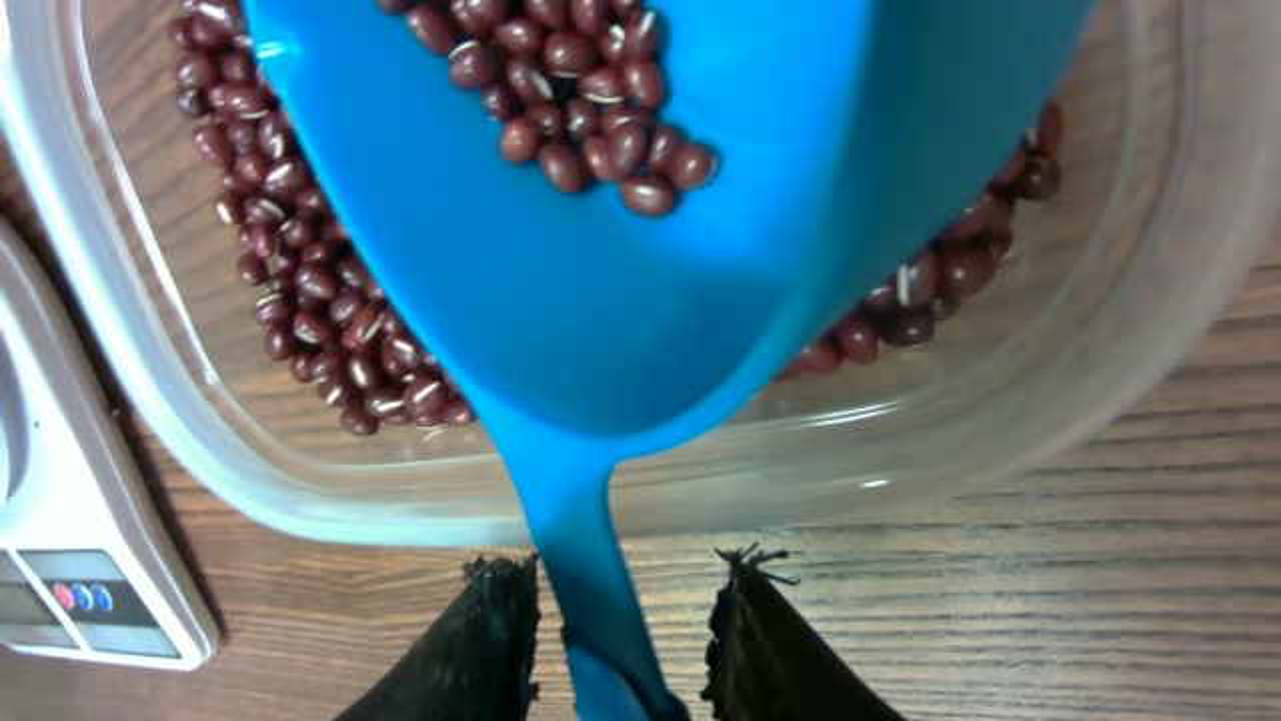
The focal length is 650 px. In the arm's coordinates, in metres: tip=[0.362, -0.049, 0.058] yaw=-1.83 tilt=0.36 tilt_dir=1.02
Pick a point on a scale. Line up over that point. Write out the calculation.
Scale: at (101, 597)
Where the gripper would land: (733, 419)
Gap right in the picture ~ -0.244 m
Gap up in the picture ~ -0.109 m
Picture right, in the arm's axes = (cos(yaw), sin(yaw)) = (cos(-1.83), sin(-1.83)) = (-0.256, -0.967)
Picture up, in the arm's axes = (-sin(yaw), cos(yaw)) = (0.967, -0.256)
Move = gap right * picture right + gap up * picture up = -0.244 * (-0.256, -0.967) + (-0.109) * (0.967, -0.256) = (-0.043, 0.264) m
New position = tip + move = (0.362, -0.049) + (-0.043, 0.264) = (0.319, 0.215) m
Length of the move = sqrt((-0.043)**2 + 0.264**2) = 0.267 m
Lined up already (within 0.02 m)? 0.267 >= 0.02, so no
